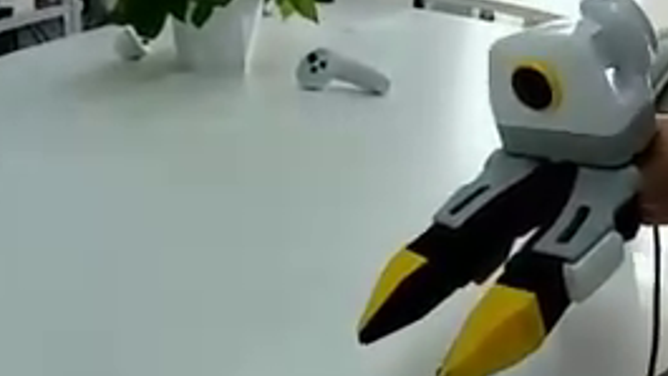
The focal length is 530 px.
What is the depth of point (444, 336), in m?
0.308
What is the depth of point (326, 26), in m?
1.202
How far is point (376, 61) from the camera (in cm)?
89.7
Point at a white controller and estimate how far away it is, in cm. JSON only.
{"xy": [323, 64], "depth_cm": 70.7}
